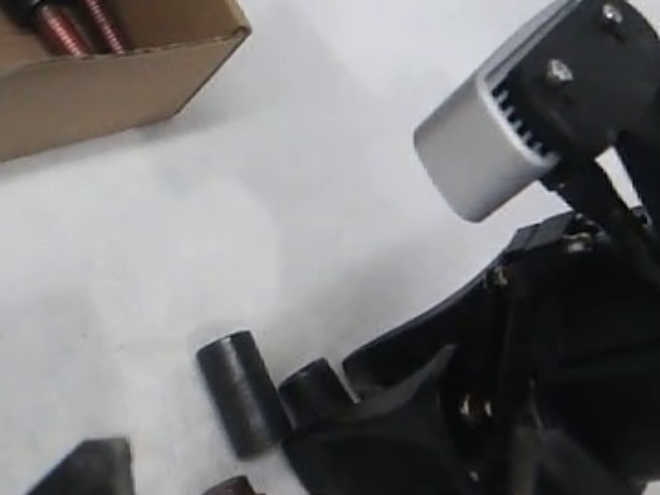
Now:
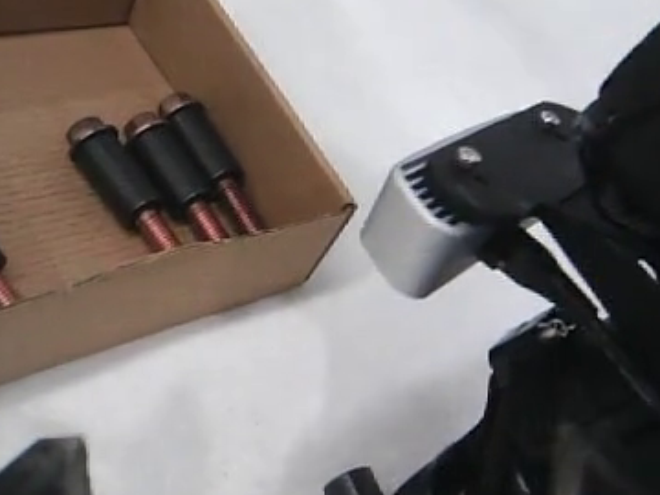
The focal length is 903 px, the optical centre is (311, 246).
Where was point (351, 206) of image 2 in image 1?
[243, 30]
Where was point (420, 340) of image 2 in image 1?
[301, 189]
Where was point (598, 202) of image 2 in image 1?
moved
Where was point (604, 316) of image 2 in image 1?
moved
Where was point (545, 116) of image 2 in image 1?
moved
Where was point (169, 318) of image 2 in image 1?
[18, 149]
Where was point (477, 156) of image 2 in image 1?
moved
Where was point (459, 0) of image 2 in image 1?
out of view
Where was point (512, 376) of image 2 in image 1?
moved
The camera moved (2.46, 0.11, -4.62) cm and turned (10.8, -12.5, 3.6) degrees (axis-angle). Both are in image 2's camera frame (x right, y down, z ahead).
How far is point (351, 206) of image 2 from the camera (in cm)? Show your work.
In image 1: (243, 30)
Lens distortion: small
With the camera's turn undone = (243, 30) rotated by (-10.8, 12.5, -3.6) degrees = (433, 202)
Parallax in x = 433 - 351 = 82 px
Pixels from centre = 433 - 311 = 122 px
Depth = (focal length * move right - pixels from centre * move ahead) / parallax = (903 * 2.46 - 122 * (-4.62)) / 82 = (2221.38 - (-563.64)) / 82 = 2785.02 / 82 = 34.0 cm
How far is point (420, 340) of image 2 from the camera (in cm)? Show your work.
In image 1: (301, 189)
Lens distortion: small
With the camera's turn undone = (301, 189) rotated by (-10.8, 12.5, -3.6) degrees = (504, 355)
Parallax in x = 504 - 420 = 84 px
Pixels from centre = 504 - 311 = 193 px
Depth = (focal length * move right - pixels from centre * move ahead) / parallax = (903 * 2.46 - 193 * (-4.62)) / 84 = (2221.38 - (-891.66)) / 84 = 3113.04 / 84 = 37.1 cm
